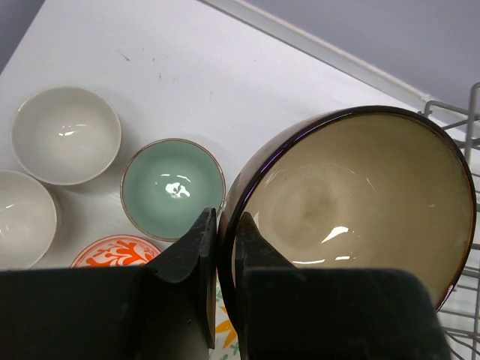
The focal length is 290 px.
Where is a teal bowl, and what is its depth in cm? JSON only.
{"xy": [172, 179], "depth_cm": 37.9}
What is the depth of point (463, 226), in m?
0.147
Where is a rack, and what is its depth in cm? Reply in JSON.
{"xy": [459, 314], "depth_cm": 42.7}
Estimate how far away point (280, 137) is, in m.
0.121
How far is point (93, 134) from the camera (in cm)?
38.7
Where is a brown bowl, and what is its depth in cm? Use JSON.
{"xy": [365, 187], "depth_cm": 17.5}
